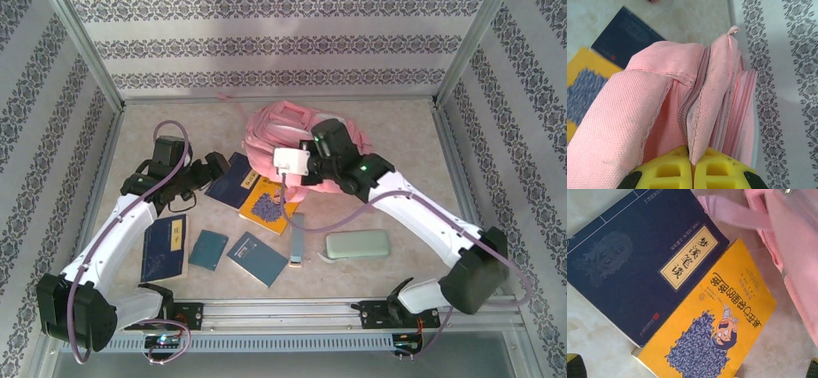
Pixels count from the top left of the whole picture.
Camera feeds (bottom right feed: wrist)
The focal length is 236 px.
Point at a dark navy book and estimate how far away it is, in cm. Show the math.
Pixel: (626, 274)
Opposite edges: (606, 210), (690, 290)
Span in the image = √((690 - 606)² + (290 - 210)²) = 116 px
Real span ≈ 13.1 cm
Distance = focal length · real span / span in the image = 236 · 13.1 / 116 = 26.7 cm
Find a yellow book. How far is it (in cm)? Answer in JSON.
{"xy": [715, 334], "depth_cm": 31.5}
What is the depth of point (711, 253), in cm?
31.5
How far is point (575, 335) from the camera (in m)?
0.23
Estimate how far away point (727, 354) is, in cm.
32.8
